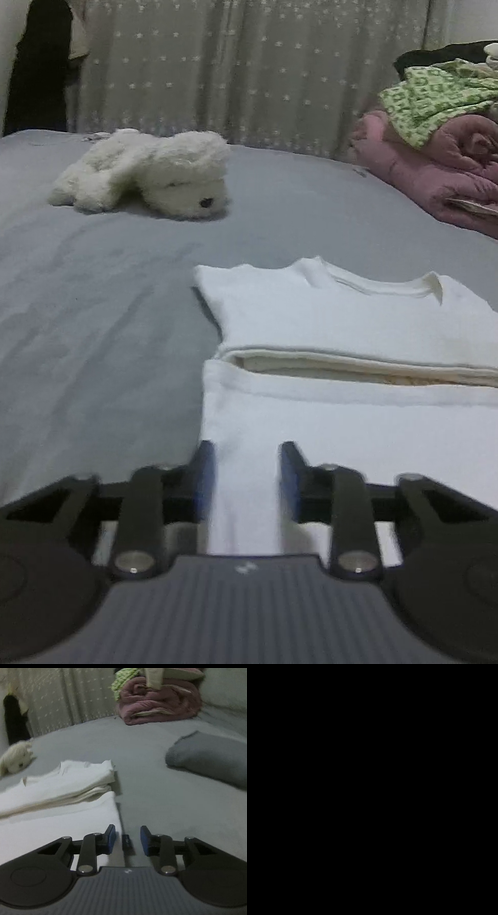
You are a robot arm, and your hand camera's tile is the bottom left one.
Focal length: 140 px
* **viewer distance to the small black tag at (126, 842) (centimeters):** 15.7
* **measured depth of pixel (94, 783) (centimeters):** 22.8
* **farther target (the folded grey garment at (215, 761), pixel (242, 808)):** folded grey garment at (215, 761)
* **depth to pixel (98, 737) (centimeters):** 59.8
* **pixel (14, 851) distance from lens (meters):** 0.155
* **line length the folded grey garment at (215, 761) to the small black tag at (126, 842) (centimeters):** 20.6
